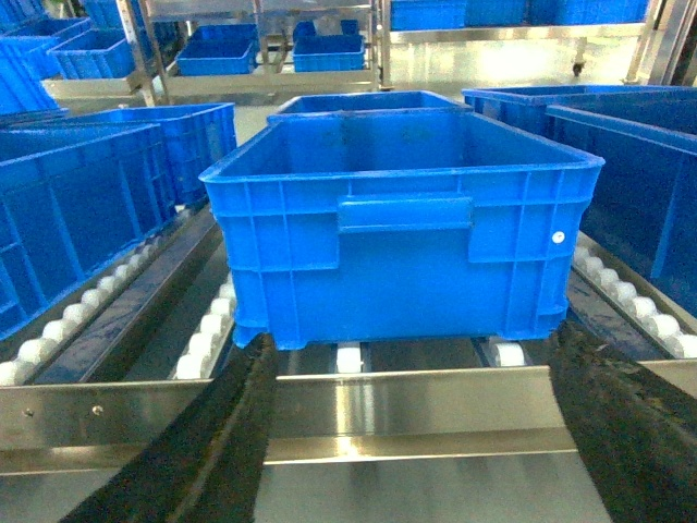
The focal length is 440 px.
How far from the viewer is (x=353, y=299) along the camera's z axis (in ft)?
1.243

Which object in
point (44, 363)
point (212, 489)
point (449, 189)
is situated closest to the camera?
point (212, 489)

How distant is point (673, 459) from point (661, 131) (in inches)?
20.34

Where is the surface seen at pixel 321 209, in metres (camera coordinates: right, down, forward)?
(-0.027, -0.046, 0.335)

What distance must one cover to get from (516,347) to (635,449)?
349 millimetres

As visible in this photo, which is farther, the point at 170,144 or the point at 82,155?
the point at 170,144

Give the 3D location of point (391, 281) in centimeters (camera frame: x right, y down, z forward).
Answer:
(2.9, 1.1, 37.1)

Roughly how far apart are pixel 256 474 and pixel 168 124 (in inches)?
31.97

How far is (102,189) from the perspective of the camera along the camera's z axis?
58.2 centimetres

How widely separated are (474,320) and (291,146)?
482mm

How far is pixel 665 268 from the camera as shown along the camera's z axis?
0.479 meters

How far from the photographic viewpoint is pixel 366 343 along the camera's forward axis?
0.416 metres

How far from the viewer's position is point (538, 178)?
13.17 inches

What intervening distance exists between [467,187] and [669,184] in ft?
0.914

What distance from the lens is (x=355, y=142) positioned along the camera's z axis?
738mm

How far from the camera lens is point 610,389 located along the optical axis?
0.254 feet

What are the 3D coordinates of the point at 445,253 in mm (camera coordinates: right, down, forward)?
(73, -13, 360)

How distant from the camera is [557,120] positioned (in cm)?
71.0

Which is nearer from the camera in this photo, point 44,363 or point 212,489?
point 212,489

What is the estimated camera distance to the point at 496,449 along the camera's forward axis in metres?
0.371

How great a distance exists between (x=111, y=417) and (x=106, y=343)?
7.8 cm

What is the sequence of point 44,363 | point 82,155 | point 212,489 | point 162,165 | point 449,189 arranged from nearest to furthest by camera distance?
point 212,489 < point 449,189 < point 44,363 < point 82,155 < point 162,165
